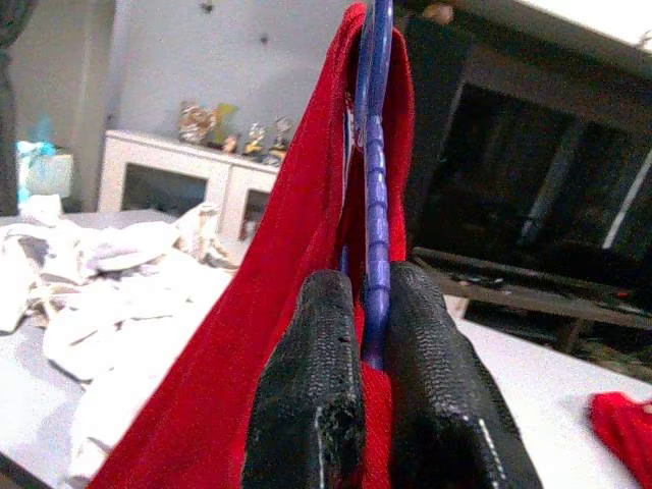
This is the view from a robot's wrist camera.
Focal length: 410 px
The photo places the spot at pixel (362,18) at a depth of 132 mm.
The z-distance from the camera to the spot at pixel (15,332) is 443 mm.
The camera depth at the spot at pixel (123,214) is 1032 mm.
Checking the spot at pixel (384,250) against the spot at pixel (107,311), the one with less depth is the spot at pixel (384,250).
From where the picture was taken, the spot at pixel (149,330) is about 442 mm away.
In this image, the depth of the spot at pixel (93,453) is roughly 296 mm.
The estimated distance from the spot at pixel (149,330) to the spot at pixel (93,453) is 159 mm.
As the crow flies, the spot at pixel (15,332) to the spot at pixel (384,250) is 501 mm.
